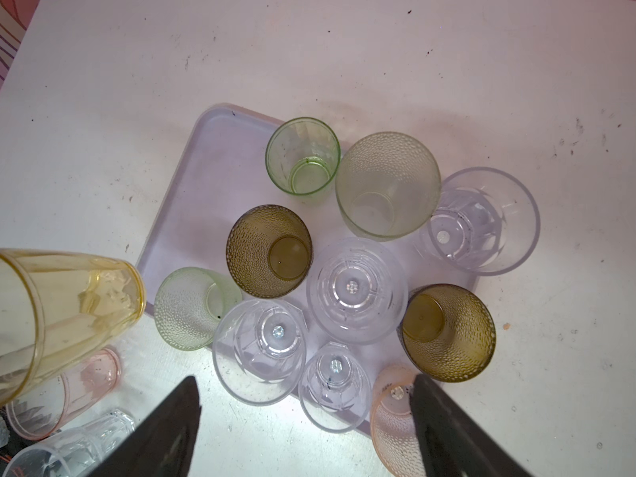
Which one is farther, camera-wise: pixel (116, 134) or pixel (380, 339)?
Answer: pixel (116, 134)
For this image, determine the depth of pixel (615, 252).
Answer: 11.9 inches
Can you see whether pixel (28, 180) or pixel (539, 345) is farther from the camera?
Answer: pixel (28, 180)
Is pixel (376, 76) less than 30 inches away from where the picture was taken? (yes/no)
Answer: yes
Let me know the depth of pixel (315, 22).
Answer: 14.5 inches
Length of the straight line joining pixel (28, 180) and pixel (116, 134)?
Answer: 6.1 inches
